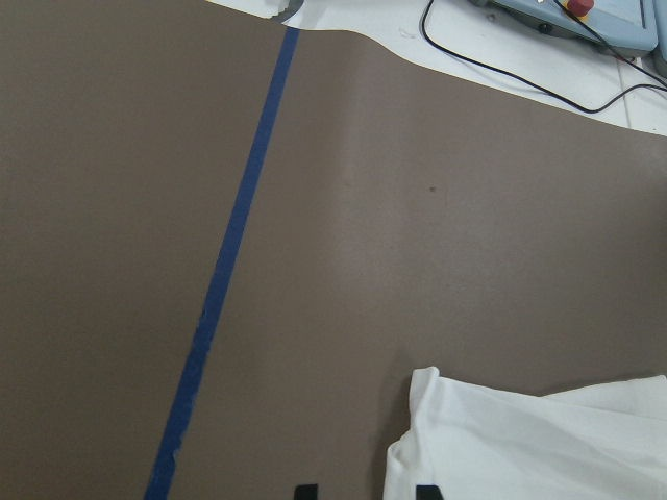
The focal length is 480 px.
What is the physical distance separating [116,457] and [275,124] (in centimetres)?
21.9

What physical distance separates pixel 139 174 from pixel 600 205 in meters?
0.327

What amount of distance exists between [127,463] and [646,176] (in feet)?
1.377

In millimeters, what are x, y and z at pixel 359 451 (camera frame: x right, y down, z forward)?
(13, 102, 249)

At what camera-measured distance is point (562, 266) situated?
332mm

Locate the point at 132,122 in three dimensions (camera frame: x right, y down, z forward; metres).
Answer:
(-0.126, -0.082, 0.303)

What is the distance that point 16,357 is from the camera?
0.231 m

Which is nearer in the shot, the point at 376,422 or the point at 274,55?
the point at 376,422

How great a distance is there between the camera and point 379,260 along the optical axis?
0.988ft

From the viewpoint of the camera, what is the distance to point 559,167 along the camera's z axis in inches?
14.73

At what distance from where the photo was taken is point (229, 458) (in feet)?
0.765

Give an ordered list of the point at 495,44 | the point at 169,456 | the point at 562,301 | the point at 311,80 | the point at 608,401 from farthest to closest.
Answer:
the point at 495,44, the point at 311,80, the point at 562,301, the point at 608,401, the point at 169,456

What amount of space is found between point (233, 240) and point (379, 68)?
0.189 m

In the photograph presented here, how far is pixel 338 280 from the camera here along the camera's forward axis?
0.288 metres

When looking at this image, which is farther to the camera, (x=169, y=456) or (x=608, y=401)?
(x=608, y=401)

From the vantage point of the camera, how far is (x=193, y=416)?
9.36 inches

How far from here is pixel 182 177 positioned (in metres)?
0.294

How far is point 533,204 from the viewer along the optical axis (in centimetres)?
35.1

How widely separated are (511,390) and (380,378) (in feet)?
0.263

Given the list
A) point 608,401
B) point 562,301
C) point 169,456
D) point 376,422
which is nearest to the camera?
point 169,456

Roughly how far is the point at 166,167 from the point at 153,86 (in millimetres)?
64

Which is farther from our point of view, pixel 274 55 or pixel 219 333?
pixel 274 55

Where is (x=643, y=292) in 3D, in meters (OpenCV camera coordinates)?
(0.217, 0.028, 0.339)
